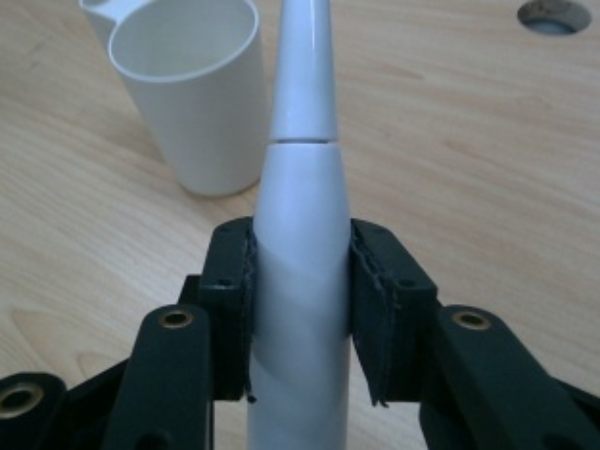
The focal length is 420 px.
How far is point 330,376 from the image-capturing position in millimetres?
92

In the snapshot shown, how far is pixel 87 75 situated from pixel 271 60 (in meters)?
0.161

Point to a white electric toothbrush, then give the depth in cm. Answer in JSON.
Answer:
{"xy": [300, 198], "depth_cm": 8.8}

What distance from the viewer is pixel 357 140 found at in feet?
0.928

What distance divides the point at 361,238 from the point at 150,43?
0.191m

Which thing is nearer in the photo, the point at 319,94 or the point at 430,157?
the point at 319,94

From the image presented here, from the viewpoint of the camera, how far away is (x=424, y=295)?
0.242ft

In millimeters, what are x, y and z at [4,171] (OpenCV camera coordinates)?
(-221, -40, 292)

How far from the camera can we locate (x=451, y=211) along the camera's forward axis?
0.817ft

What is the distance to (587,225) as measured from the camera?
239 millimetres

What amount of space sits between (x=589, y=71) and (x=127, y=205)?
1.070 feet

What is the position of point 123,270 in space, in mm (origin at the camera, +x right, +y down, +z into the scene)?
(-105, 28, 241)

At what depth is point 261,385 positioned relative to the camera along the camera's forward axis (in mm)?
92

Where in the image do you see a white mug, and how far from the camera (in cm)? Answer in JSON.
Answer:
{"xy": [188, 87], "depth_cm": 18.4}

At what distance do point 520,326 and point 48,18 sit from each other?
48.6cm

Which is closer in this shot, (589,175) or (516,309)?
(516,309)

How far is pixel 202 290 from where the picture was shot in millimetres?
72

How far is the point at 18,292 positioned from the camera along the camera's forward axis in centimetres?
23.7

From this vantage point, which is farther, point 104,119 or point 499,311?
point 104,119
